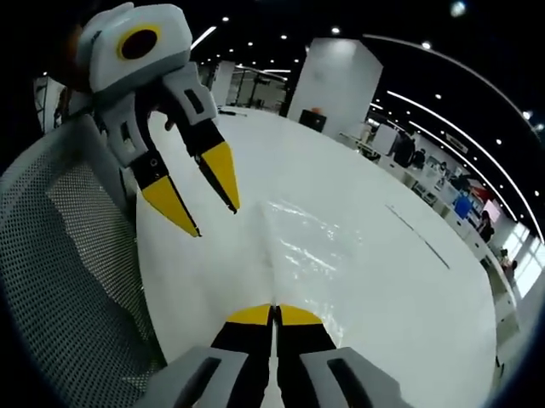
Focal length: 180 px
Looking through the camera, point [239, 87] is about 451 centimeters away.
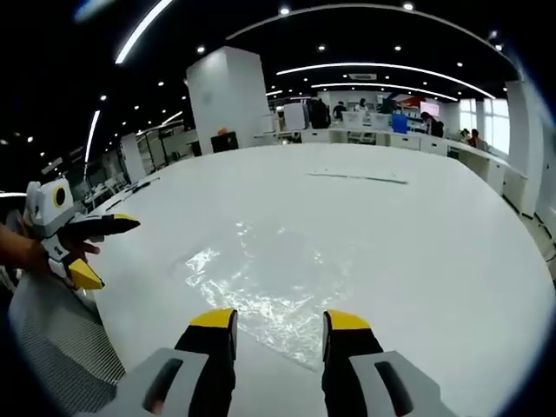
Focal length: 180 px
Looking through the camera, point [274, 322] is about 16 centimeters away.
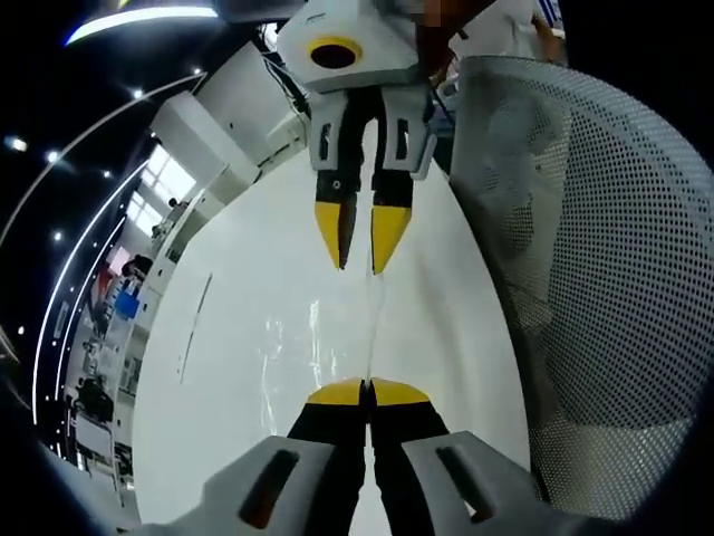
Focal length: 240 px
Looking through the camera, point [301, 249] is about 38 centimeters away.
